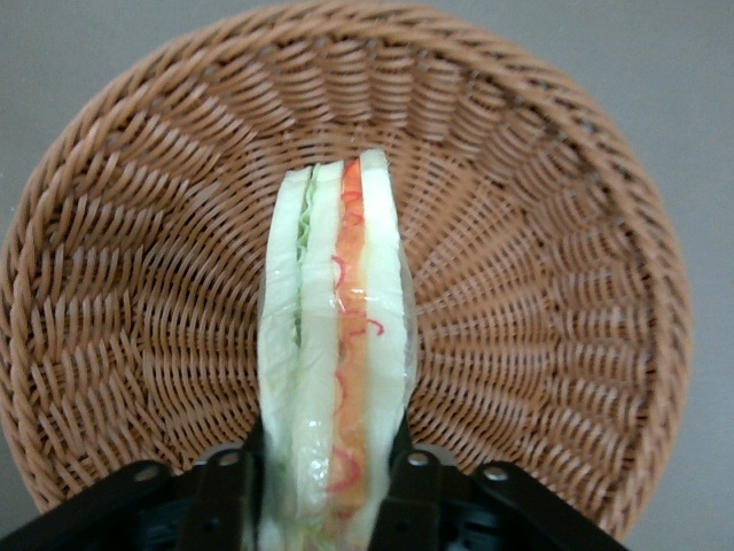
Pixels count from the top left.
Input: For the log: distance between the surface at (149, 257) and the surface at (120, 52)?
Output: 0.103 meters
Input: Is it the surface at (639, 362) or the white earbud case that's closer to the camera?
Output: Not visible
Input: please estimate depth for the sandwich
Output: 0.137 meters
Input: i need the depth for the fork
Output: Not in the image
